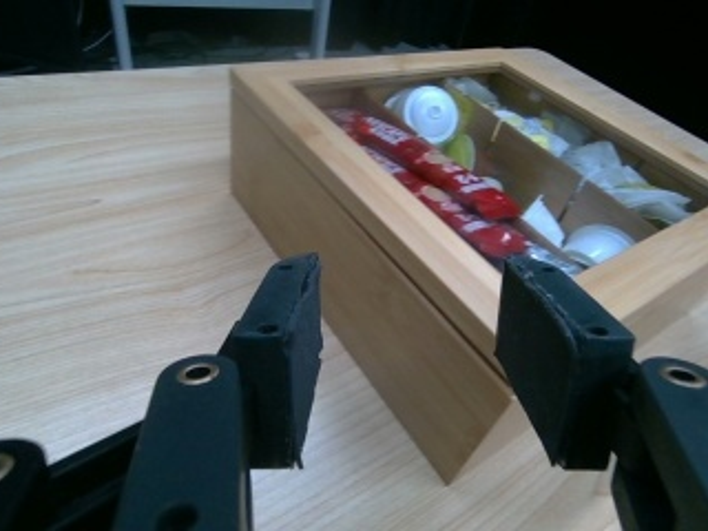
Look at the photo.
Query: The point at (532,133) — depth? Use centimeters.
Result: 33.8 centimetres
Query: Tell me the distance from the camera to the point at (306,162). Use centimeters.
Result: 22.8 centimetres
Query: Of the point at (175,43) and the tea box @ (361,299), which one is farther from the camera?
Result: the point at (175,43)
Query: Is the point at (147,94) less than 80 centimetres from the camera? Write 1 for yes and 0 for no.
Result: 1
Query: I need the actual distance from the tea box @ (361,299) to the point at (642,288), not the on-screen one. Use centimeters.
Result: 11.6 centimetres
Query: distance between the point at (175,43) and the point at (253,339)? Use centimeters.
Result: 228.7 centimetres
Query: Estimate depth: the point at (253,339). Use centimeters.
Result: 7.1 centimetres
